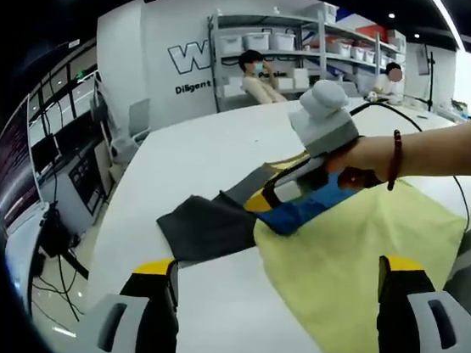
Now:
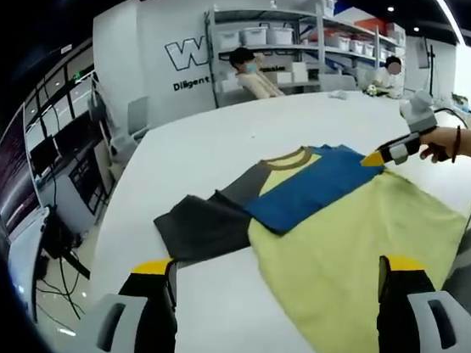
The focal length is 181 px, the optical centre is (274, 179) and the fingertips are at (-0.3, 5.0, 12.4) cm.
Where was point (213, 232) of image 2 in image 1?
[218, 232]
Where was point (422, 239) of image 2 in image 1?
[423, 240]
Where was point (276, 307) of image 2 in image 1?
[282, 307]
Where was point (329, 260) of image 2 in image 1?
[334, 261]
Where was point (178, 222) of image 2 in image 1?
[182, 222]
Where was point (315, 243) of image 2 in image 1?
[319, 243]
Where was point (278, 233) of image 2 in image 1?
[283, 234]
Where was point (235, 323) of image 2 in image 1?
[240, 323]
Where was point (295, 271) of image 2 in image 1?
[301, 271]
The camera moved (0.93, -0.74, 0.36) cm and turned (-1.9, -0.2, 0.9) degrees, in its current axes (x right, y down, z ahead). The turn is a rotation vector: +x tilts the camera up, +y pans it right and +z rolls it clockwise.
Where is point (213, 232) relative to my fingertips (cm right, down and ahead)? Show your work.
Same point in image 1: (218, 232)
Lens distortion: small
Without the rotation = (218, 232) rotated by (1.9, 0.2, -0.9) degrees = (220, 226)
Parallax in x = 220 - 213 = 7 px, too small to triangulate
Depth ≈ 26.3 cm
Right of the camera ≈ -9.4 cm
Down from the camera ≈ 8.2 cm
From the fingertips = (right, down, depth) - fingertips = (-9.4, 8.2, 26.3) - (-0.3, 5.0, 12.4) = (-9.1, 3.2, 13.9) cm
Would closing now pinch that exact spot? no
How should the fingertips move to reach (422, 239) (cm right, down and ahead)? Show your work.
Same point in image 1: (423, 240)
Lens distortion: too large to triangulate
Depth ≈ 20.6 cm
Right of the camera ≈ 24.0 cm
Down from the camera ≈ 9.7 cm
From the fingertips = (right, down, depth) - fingertips = (24.0, 9.7, 20.6) - (-0.3, 5.0, 12.4) = (24.3, 4.7, 8.2) cm
Would closing now pinch that exact spot? no
